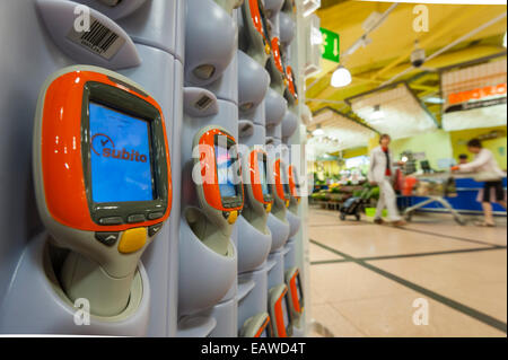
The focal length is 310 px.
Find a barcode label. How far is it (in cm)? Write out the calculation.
Location: (98, 40)
Edge pixels: (69, 32), (121, 45)
Apparent size = sqrt((121 - 69)^2 + (45 - 32)^2) = 54 px
Actual size: about 3.9 cm
Distance from the camera = focal length * actual size / apparent size = 310 * 3.9 / 54 = 22.4 cm
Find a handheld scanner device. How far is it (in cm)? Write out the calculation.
Location: (101, 178)
Edge pixels: (94, 68), (107, 314)
Apparent size = sqrt((107 - 94)^2 + (314 - 68)^2) = 246 px
Actual size: about 15.4 cm
Distance from the camera = focal length * actual size / apparent size = 310 * 15.4 / 246 = 19.4 cm
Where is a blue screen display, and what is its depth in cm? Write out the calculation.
Location: (120, 156)
Edge pixels: (111, 108), (128, 200)
Apparent size = sqrt((128 - 111)^2 + (200 - 108)^2) = 94 px
Actual size: about 6.3 cm
Distance from the camera = focal length * actual size / apparent size = 310 * 6.3 / 94 = 20.8 cm
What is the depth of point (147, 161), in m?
0.233
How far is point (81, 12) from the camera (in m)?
0.208
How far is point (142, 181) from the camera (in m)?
0.226
